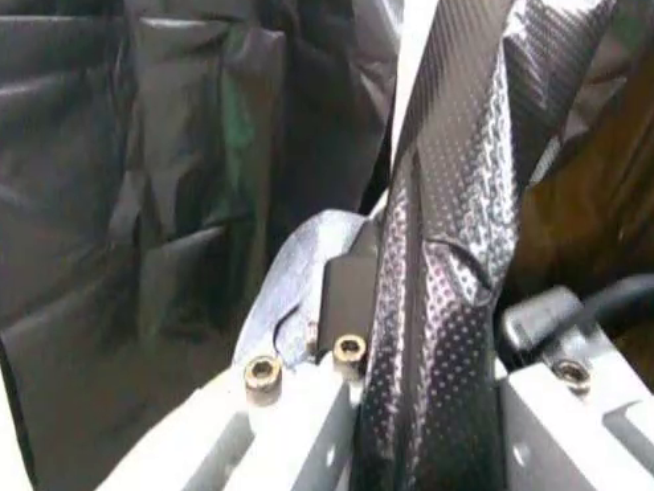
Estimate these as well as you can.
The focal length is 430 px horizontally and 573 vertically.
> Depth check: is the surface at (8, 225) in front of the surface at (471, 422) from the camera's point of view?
nope
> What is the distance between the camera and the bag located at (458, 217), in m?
Looks like 0.088 m.
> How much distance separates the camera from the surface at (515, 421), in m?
Roughly 0.084 m.
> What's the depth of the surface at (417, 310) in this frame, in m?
The depth is 0.091 m.
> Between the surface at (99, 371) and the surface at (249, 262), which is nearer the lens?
The nearer one is the surface at (99, 371).
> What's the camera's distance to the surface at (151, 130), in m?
It's about 0.284 m away.
